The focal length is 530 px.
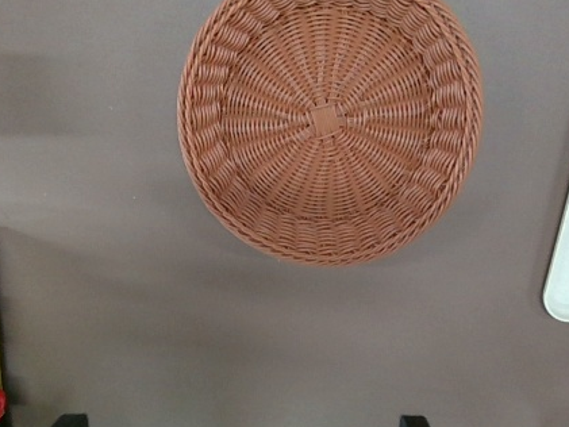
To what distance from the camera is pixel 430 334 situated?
0.618 m

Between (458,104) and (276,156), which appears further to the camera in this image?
(276,156)

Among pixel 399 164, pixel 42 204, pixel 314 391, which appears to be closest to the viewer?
pixel 399 164

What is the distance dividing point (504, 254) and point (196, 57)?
0.393 m

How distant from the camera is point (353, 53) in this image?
0.534 meters

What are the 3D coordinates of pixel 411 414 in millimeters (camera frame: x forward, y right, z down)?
(646, 162, 255)

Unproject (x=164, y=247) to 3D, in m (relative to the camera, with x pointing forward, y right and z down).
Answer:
(0.607, -0.139, 0.041)

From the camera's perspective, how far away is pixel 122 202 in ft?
1.953

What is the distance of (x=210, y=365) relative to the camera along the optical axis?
2.110 feet

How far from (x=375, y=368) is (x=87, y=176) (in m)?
0.407

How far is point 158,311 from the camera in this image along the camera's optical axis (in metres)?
0.627

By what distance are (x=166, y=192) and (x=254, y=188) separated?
0.100 metres

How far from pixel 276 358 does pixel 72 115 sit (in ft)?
1.193

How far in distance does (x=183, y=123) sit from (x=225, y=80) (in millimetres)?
66

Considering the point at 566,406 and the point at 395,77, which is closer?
the point at 395,77

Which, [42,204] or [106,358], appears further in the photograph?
[106,358]

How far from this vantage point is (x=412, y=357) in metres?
0.627

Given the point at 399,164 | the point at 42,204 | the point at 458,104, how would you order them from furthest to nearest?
1. the point at 42,204
2. the point at 399,164
3. the point at 458,104

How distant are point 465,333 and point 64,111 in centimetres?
52.0

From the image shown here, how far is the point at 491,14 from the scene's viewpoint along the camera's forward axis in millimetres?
531

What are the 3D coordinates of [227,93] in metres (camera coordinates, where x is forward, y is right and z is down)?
(0.551, -0.058, -0.122)

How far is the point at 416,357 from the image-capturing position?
2.057 feet

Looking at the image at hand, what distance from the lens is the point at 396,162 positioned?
0.562 metres
